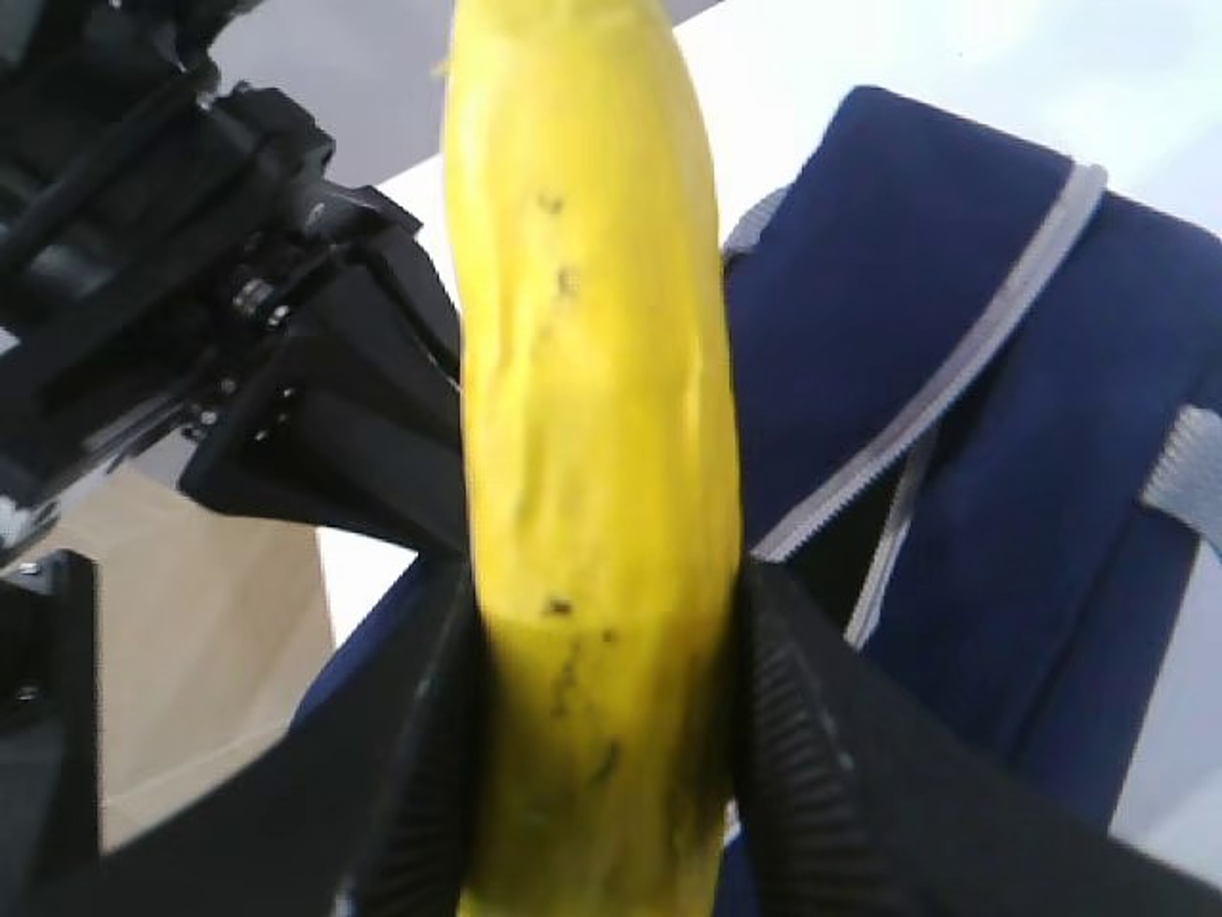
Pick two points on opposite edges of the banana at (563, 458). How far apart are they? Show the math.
Real size: about 3.2 cm
Edges: (464, 460), (737, 455)
Size in the image = sqrt((737 - 464)^2 + (460 - 455)^2) = 273 px
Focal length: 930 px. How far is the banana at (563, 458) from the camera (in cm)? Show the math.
Distance from the camera = focal length * real size / size in the image = 930 * 3.2 / 273 = 10.9 cm
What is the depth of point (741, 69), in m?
0.543
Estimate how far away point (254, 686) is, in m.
1.446
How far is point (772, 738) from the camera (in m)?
0.093
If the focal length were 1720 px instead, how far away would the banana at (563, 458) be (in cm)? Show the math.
Distance from the camera = focal length * real size / size in the image = 1720 * 3.2 / 273 = 20.2 cm
